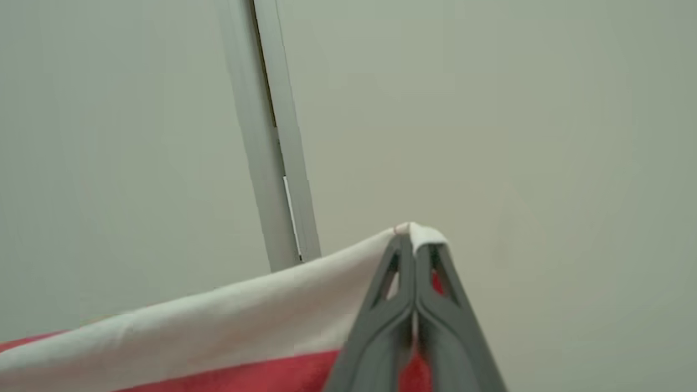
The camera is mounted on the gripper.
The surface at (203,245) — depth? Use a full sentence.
The surface at (203,245) has a depth from the camera of 607 millimeters.
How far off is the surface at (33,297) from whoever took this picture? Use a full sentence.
The surface at (33,297) appears at a camera distance of 725 millimeters.
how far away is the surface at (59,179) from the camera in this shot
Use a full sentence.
The photo places the surface at (59,179) at a depth of 678 millimeters.
